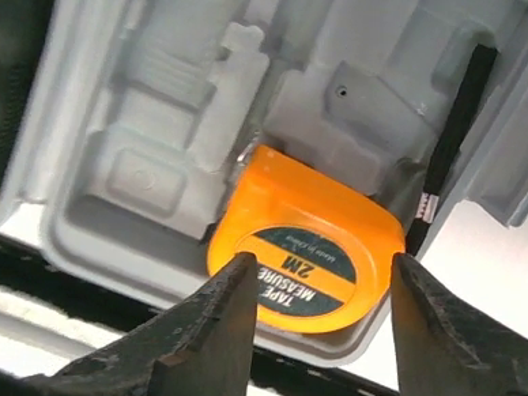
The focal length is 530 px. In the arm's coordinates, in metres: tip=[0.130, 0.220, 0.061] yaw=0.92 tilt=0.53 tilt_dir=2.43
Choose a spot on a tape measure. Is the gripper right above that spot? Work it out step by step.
Tape measure: pixel (323, 242)
Where the gripper would land: (320, 236)
Offset right in the image ≈ 0.000 m
Offset up in the image ≈ -0.002 m
Image right, in the arm's axes = (cos(yaw), sin(yaw)) = (cos(0.92), sin(0.92)) = (0.606, 0.796)
Image up, in the arm's axes = (-sin(yaw), cos(yaw)) = (-0.796, 0.606)
Move = offset right * image right + offset up * image up = 0.000 * (0.606, 0.796) + (-0.002) * (-0.796, 0.606) = (0.002, -0.001) m
New position = tip + move = (0.130, 0.220) + (0.002, -0.001) = (0.132, 0.219) m
Distance to move = sqrt(0.002^2 + (-0.001)^2) = 0.002 m
Lined up (within 0.02 m)? 0.002 < 0.02, so yes
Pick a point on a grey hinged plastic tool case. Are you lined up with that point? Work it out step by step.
Grey hinged plastic tool case: pixel (308, 11)
Where the gripper would land: (320, 236)
Offset right in the image ≈ -0.003 m
Offset up in the image ≈ 0.065 m
Image right, in the arm's axes = (cos(yaw), sin(yaw)) = (cos(0.92), sin(0.92)) = (0.606, 0.796)
Image up, in the arm's axes = (-sin(yaw), cos(yaw)) = (-0.796, 0.606)
Move = offset right * image right + offset up * image up = -0.003 * (0.606, 0.796) + 0.065 * (-0.796, 0.606) = (-0.054, 0.037) m
New position = tip + move = (0.130, 0.220) + (-0.054, 0.037) = (0.076, 0.257) m
Distance to move = sqrt((-0.054)^2 + 0.037^2) = 0.065 m
Lined up (within 0.02 m)? 0.065 >= 0.02, so no
